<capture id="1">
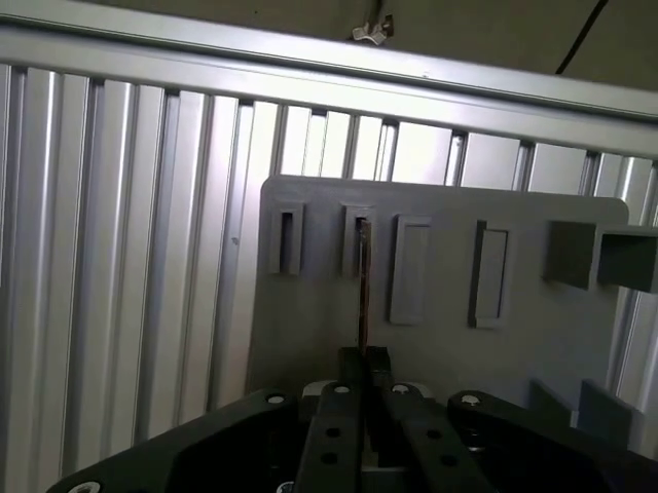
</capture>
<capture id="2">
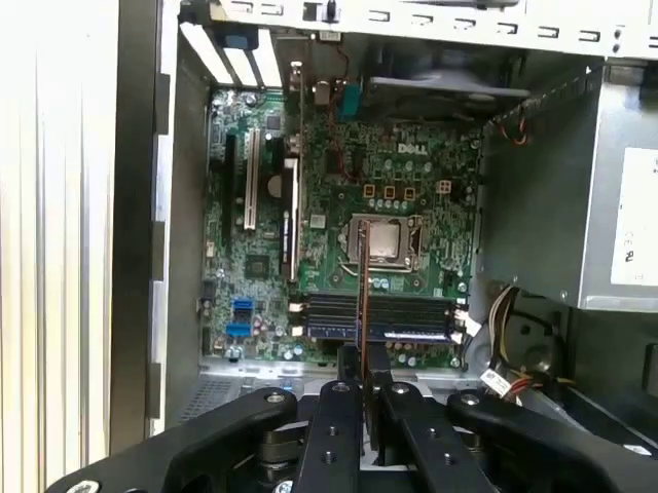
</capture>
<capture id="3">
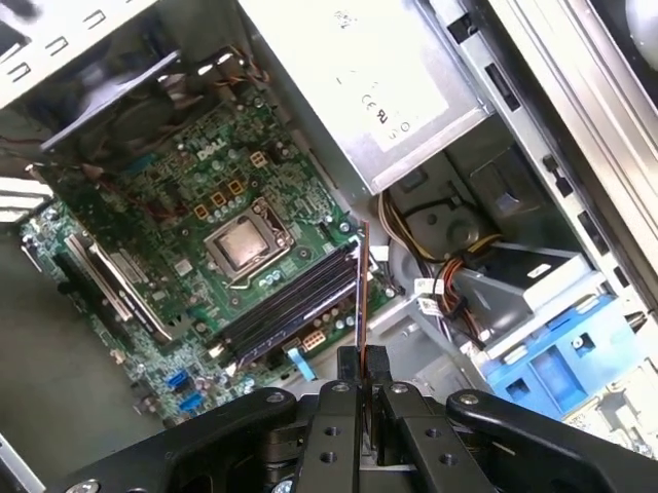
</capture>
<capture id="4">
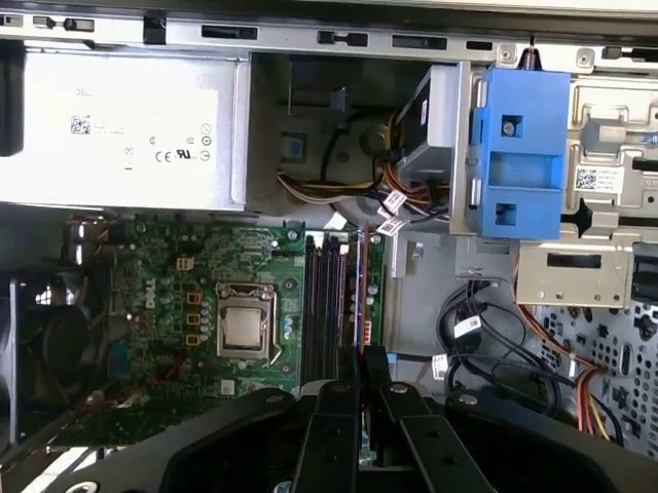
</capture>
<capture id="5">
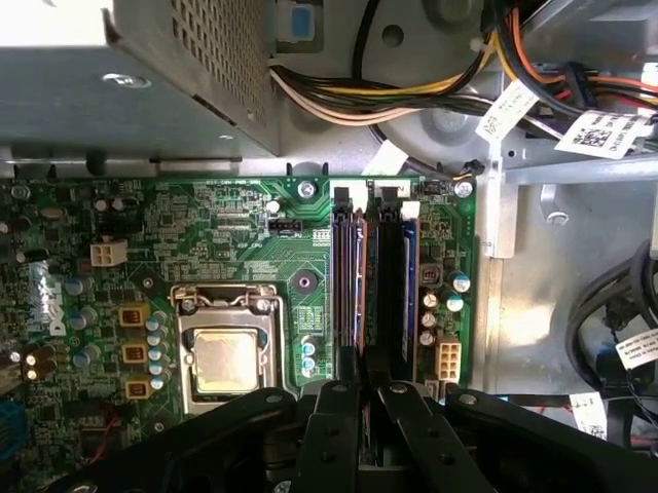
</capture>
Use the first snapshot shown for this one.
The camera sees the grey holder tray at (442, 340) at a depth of 228 millimeters.
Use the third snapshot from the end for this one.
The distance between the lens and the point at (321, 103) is 215 millimeters.
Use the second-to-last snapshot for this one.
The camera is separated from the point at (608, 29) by 194 millimeters.
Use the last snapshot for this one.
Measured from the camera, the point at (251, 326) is 193 millimeters away.
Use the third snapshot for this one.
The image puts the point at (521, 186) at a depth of 224 millimeters.
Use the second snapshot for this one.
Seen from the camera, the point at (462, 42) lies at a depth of 208 millimeters.
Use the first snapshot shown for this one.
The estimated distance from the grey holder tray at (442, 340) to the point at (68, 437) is 223 millimeters.
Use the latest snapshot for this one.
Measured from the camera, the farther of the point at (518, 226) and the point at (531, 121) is the point at (518, 226).
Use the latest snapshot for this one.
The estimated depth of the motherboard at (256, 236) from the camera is 191 millimeters.
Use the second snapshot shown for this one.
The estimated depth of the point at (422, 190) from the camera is 372 millimeters.
